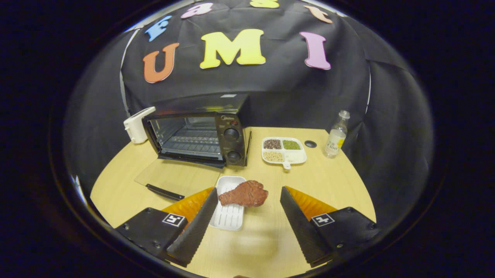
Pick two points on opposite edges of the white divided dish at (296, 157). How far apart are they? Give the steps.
True size ~ 16.0 cm
Edges: (261, 152), (306, 154)
Size in pixels = sqrt((306 - 261)**2 + (154 - 152)**2) = 45 px
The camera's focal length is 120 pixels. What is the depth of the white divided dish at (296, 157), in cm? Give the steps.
Distance = focal length * true size / size in pixels = 120 * 16.0 / 45 = 42.7 cm
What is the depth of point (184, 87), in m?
0.566
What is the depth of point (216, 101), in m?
0.364
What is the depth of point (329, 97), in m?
0.572
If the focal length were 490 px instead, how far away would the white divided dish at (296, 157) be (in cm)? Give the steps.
Distance = focal length * true size / size in pixels = 490 * 16.0 / 45 = 174.2 cm
